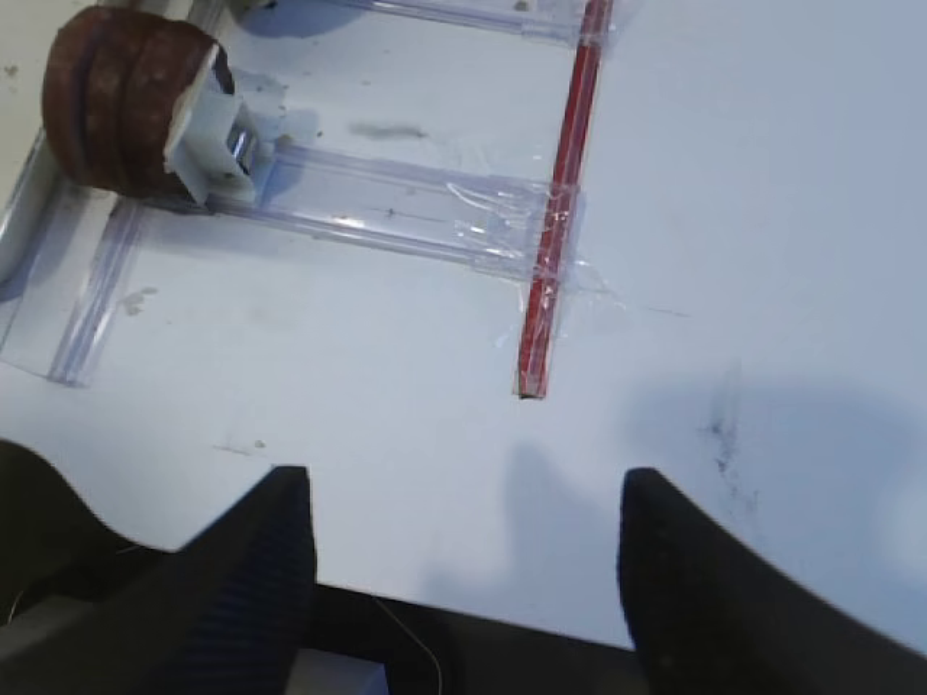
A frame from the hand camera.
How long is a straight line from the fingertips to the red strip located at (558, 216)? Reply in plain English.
Around 7.1in to the red strip located at (558, 216).
